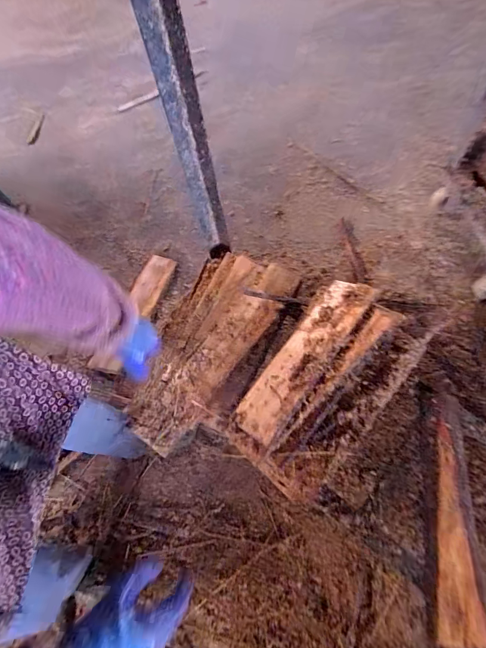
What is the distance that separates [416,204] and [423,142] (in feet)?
1.06

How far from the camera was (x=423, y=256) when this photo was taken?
1.33 metres

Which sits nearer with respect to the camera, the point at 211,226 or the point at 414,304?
the point at 211,226

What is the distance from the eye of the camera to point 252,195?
1.53m

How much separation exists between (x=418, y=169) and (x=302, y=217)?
54.1cm

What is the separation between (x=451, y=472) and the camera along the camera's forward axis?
2.757ft

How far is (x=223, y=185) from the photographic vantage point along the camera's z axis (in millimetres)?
1580

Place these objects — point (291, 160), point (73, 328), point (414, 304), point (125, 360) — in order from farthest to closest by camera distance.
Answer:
point (291, 160)
point (414, 304)
point (125, 360)
point (73, 328)

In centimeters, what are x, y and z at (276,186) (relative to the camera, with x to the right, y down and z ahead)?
(13.7, -57.7, 151.8)

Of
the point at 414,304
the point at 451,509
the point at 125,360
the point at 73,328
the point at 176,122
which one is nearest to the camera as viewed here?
the point at 73,328

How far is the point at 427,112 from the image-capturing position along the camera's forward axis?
1601 mm

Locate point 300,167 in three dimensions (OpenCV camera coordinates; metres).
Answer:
(0.239, -0.661, 1.528)

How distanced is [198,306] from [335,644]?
0.93 m

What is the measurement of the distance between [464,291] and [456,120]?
80.1 centimetres

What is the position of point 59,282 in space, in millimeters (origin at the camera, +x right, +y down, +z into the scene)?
(-192, -44, 377)

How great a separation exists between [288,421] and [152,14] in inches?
30.31

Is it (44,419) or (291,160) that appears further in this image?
(291,160)

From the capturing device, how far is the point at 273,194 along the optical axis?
1.50 metres

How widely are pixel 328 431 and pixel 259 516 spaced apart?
0.38 metres

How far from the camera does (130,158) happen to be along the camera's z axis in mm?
1702

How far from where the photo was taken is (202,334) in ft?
3.14

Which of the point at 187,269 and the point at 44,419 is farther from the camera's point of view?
the point at 187,269

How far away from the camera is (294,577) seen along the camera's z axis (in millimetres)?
971
